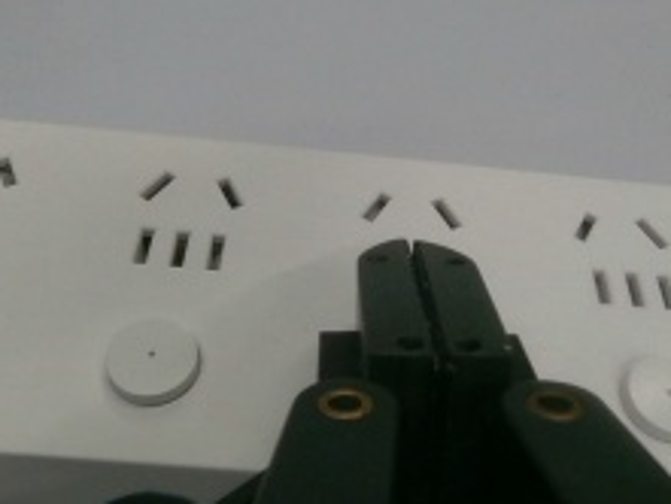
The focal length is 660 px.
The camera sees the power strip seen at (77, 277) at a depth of 11.2 cm.
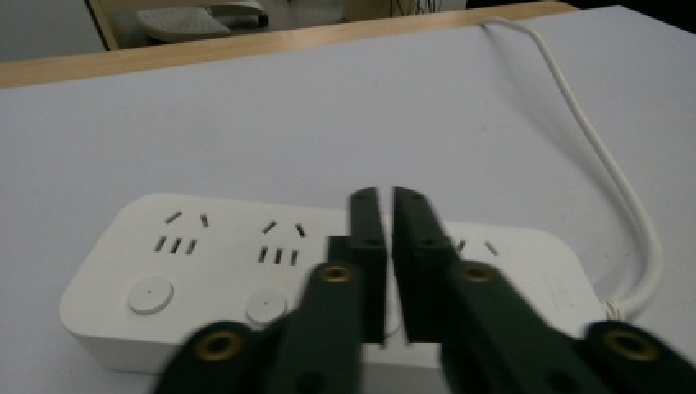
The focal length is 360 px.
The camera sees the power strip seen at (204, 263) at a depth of 14.0 cm.
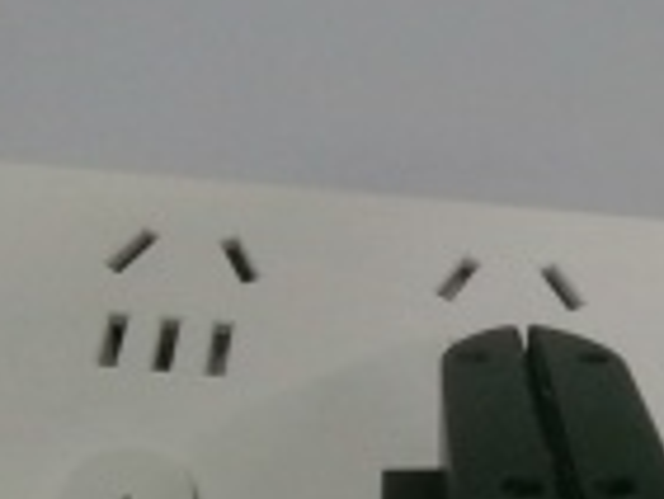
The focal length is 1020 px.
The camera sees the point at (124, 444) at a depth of 11.5 cm.
